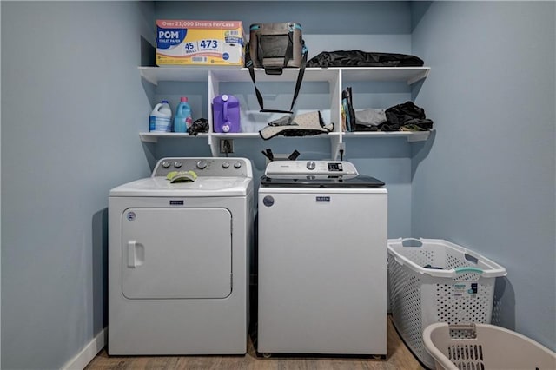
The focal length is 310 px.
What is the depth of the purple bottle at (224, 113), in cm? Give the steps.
Opposite edges: (226, 94), (226, 133)
Actual span ≈ 27.1 cm
Span in pixels = 133 - 94 = 39 px
Distance from the camera = focal length * actual span / span in pixels = 310 * 27.1 / 39 = 215.4 cm
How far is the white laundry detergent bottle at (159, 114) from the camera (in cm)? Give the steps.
Opposite edges: (163, 100), (163, 132)
Actual span ≈ 23.0 cm
Span in pixels = 132 - 100 = 32 px
Distance from the camera = focal length * actual span / span in pixels = 310 * 23.0 / 32 = 222.8 cm
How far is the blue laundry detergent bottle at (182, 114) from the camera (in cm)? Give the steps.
Opposite edges: (182, 96), (182, 133)
Actual span ≈ 26.4 cm
Span in pixels = 133 - 96 = 37 px
Distance from the camera = focal length * actual span / span in pixels = 310 * 26.4 / 37 = 221.2 cm
